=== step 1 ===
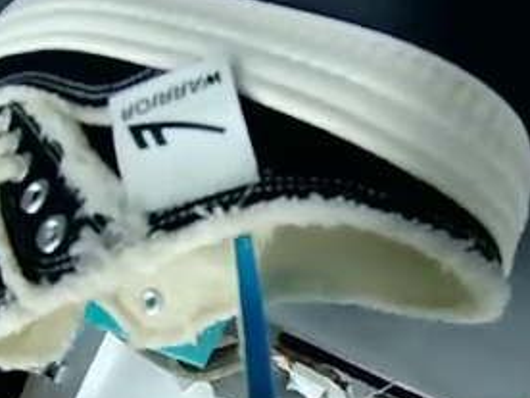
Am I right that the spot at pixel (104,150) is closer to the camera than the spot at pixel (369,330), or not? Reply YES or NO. YES
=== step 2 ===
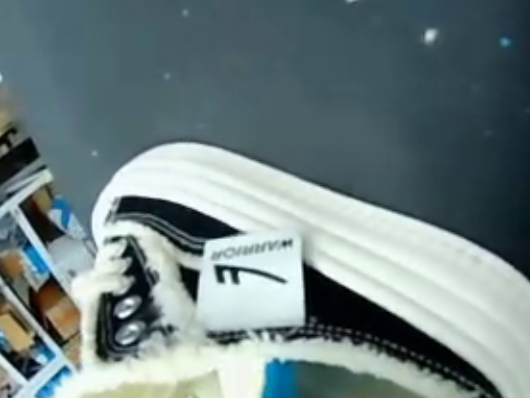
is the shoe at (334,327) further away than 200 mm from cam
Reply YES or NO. NO
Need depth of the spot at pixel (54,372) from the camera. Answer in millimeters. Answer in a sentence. From the viewpoint of this photo, the spot at pixel (54,372) is 2595 mm away.
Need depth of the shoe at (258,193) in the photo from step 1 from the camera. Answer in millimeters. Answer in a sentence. The shoe at (258,193) in the photo from step 1 appears at a camera distance of 94 mm.
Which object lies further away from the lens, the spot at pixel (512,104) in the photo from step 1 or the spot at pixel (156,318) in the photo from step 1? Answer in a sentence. Of the two, the spot at pixel (512,104) in the photo from step 1 and the spot at pixel (156,318) in the photo from step 1, the farther is the spot at pixel (156,318) in the photo from step 1.
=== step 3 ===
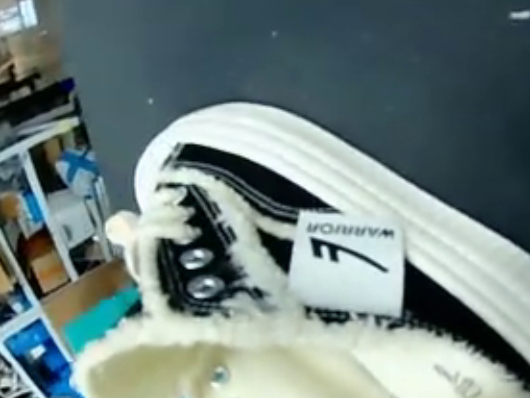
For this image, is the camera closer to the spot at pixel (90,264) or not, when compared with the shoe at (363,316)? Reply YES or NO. NO
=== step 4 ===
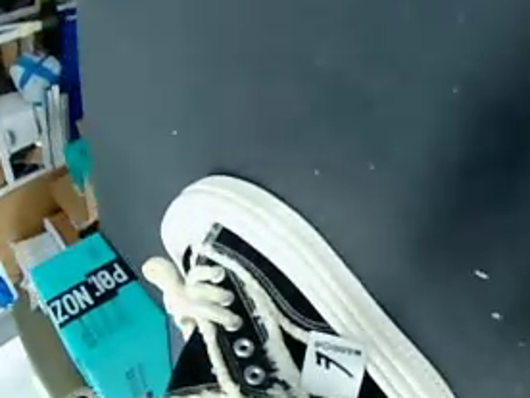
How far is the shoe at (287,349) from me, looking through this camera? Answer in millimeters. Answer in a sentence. The camera is separated from the shoe at (287,349) by 215 mm.
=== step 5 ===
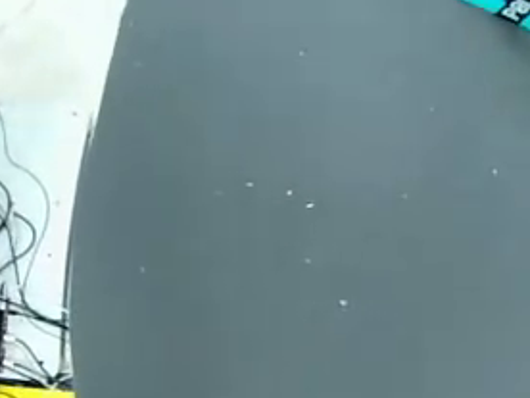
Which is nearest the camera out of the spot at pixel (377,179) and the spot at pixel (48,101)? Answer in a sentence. Depth-wise, of the spot at pixel (377,179) and the spot at pixel (48,101), the nearer is the spot at pixel (377,179).
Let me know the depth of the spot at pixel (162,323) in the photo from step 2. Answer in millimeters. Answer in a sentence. The spot at pixel (162,323) in the photo from step 2 is at a depth of 126 mm.
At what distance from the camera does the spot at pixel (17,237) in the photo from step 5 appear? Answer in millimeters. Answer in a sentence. The spot at pixel (17,237) in the photo from step 5 sits 963 mm from the camera.
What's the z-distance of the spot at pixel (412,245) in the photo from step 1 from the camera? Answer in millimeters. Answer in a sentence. Along the camera's viewing axis, the spot at pixel (412,245) in the photo from step 1 is 90 mm out.
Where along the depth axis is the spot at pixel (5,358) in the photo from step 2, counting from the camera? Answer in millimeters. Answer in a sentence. The range from the camera to the spot at pixel (5,358) in the photo from step 2 is 2289 mm.
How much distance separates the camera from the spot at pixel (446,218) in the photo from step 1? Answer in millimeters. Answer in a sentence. The z-distance from the camera to the spot at pixel (446,218) in the photo from step 1 is 89 mm.
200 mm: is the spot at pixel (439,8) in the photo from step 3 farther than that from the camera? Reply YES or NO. NO
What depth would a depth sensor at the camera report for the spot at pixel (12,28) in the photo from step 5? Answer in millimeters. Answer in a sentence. Looking through the camera, the spot at pixel (12,28) in the photo from step 5 is about 1270 mm away.
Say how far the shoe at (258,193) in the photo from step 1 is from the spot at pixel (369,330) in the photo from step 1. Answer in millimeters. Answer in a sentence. Measured point to point, the shoe at (258,193) in the photo from step 1 and the spot at pixel (369,330) in the photo from step 1 are 367 mm apart.
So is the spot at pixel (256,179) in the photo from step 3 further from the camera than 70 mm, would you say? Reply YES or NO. YES
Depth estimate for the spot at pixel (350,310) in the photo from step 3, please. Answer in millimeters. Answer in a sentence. The distance between the lens and the spot at pixel (350,310) in the photo from step 3 is 113 mm.
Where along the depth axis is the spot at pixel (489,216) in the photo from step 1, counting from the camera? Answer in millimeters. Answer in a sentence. The camera's distance to the spot at pixel (489,216) in the photo from step 1 comes out to 89 mm.
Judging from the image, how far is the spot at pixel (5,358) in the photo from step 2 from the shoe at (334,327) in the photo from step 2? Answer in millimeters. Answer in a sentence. The distance from the spot at pixel (5,358) in the photo from step 2 to the shoe at (334,327) in the photo from step 2 is 3061 mm.
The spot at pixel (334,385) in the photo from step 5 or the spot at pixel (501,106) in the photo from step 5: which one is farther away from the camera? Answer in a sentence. Of the spot at pixel (334,385) in the photo from step 5 and the spot at pixel (501,106) in the photo from step 5, the one sitting further away is the spot at pixel (501,106) in the photo from step 5.
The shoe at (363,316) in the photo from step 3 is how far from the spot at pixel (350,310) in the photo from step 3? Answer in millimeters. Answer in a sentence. The spot at pixel (350,310) in the photo from step 3 and the shoe at (363,316) in the photo from step 3 sit about 5 mm from each other.
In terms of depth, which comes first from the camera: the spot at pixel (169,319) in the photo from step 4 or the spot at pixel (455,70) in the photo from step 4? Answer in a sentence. Comparing how far the spot at pixel (169,319) in the photo from step 4 and the spot at pixel (455,70) in the photo from step 4 are from the camera, the nearer is the spot at pixel (455,70) in the photo from step 4.
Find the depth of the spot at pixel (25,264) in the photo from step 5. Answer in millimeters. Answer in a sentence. Relative to the camera, the spot at pixel (25,264) in the photo from step 5 sits at a depth of 945 mm.
